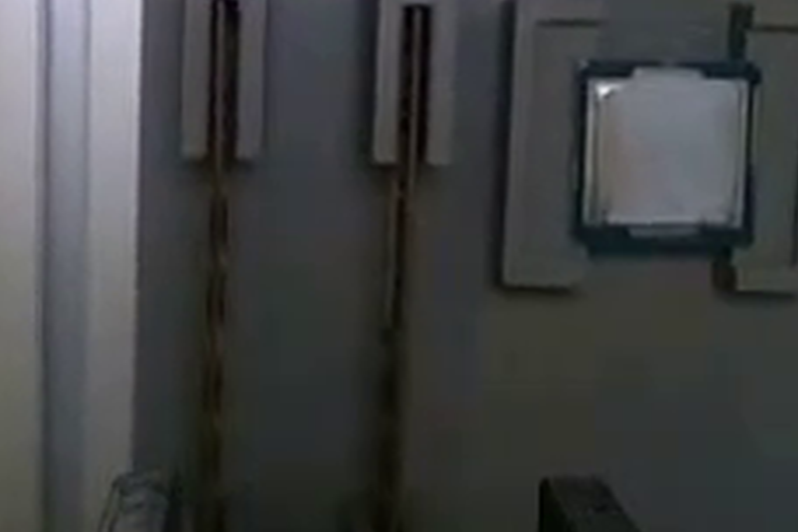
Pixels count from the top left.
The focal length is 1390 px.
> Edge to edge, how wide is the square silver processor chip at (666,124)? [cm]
Just about 3.2cm.
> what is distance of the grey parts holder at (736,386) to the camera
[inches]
The camera is 11.3in from the grey parts holder at (736,386).
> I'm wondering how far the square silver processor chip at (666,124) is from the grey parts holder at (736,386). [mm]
It's about 61mm.
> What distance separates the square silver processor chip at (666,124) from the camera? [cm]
The camera is 27.0cm from the square silver processor chip at (666,124).
